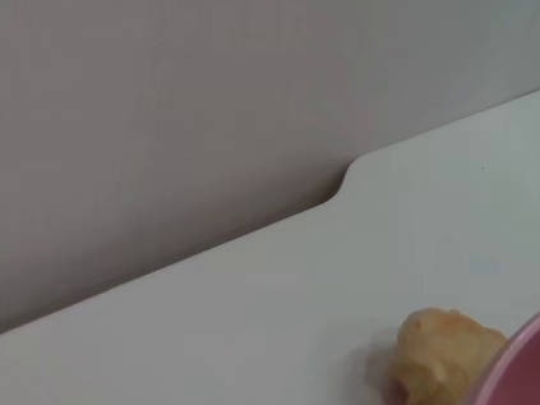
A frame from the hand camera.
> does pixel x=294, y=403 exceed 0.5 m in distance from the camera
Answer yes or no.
no
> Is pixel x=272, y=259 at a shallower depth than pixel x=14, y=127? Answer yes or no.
no
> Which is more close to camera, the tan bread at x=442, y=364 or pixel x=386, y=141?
the tan bread at x=442, y=364
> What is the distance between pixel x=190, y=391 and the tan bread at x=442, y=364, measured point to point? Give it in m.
0.111 m
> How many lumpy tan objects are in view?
There is one lumpy tan object.
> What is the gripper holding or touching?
No gripper fingers can be clearly seen, so there is no sign of it holding or touching anything.
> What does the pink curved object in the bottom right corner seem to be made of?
Possibly plastic or ceramic
